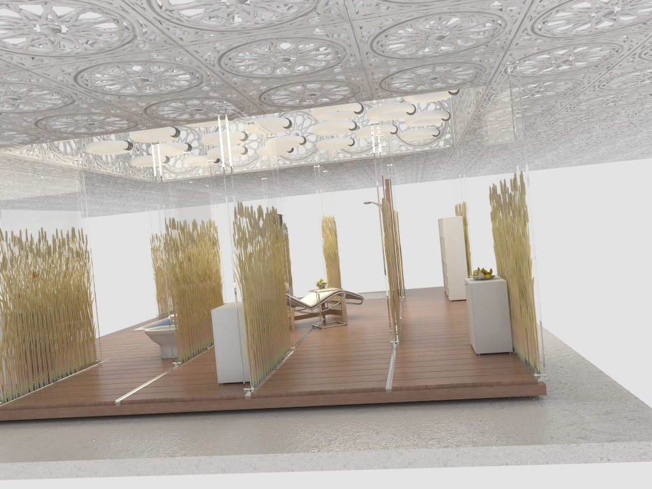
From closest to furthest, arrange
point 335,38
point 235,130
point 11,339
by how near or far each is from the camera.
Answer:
1. point 335,38
2. point 235,130
3. point 11,339

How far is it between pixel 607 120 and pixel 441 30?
6212mm

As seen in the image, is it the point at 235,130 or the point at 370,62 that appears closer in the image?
the point at 370,62

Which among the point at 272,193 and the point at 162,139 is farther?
the point at 162,139

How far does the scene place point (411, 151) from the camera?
11.0 meters

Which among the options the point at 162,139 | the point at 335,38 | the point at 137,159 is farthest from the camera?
the point at 137,159

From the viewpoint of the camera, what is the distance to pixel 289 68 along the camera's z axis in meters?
4.83

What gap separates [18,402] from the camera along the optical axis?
18.1ft

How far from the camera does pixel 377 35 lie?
423 centimetres

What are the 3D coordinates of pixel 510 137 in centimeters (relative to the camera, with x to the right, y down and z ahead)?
(156, -90, 478)

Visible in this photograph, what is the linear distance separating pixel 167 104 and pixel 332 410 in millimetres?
3363

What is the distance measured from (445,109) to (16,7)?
8.79 metres

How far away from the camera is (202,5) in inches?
135

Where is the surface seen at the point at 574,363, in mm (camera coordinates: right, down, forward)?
(2482, 1192, 5636)

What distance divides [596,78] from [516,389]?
3.72m

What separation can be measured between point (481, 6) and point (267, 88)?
223 cm

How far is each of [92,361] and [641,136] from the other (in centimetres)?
1116

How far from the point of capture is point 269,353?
566cm

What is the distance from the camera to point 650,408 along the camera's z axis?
4.19 metres

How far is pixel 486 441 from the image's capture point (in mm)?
3854

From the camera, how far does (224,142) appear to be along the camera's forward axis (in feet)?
16.7

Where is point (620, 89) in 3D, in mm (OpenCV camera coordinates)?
(3608, -1900, 6919)

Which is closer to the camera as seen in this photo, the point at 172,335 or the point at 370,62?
the point at 370,62
